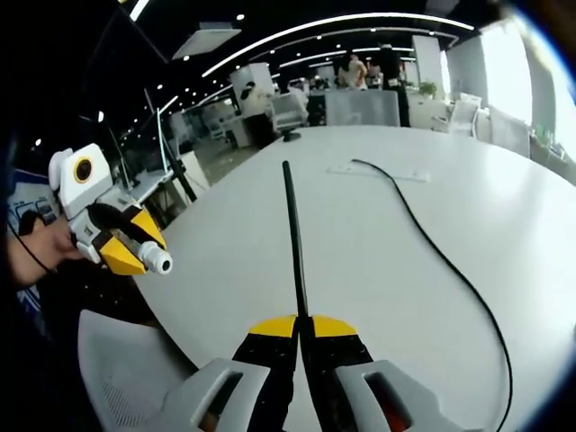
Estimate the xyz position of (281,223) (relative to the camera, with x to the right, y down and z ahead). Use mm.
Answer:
(-35, 0, 427)

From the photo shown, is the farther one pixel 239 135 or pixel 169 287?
pixel 239 135

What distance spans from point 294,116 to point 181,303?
8.844 ft

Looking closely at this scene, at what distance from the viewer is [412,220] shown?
0.34 metres

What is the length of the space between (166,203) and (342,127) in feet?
7.20

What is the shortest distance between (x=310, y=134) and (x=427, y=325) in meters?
1.01

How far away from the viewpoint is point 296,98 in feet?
7.40

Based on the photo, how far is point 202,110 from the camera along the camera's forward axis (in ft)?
13.61

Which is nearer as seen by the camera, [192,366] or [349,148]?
[192,366]

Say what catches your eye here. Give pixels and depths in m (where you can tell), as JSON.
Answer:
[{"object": "thin black cable", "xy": [293, 232]}, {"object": "pale grey table", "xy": [378, 270], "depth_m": 0.278}, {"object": "small pale cable gland", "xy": [160, 262]}]

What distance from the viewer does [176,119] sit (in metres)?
3.75

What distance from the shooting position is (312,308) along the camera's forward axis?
25.8 centimetres

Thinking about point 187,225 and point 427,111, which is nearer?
point 187,225

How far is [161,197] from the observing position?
1947mm

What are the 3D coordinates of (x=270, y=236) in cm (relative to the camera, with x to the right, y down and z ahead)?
(-5.6, 2.6, 40.2)

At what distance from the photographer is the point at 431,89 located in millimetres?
2213

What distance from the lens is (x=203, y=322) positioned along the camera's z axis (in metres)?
0.27

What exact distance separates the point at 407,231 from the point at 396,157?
0.37 metres
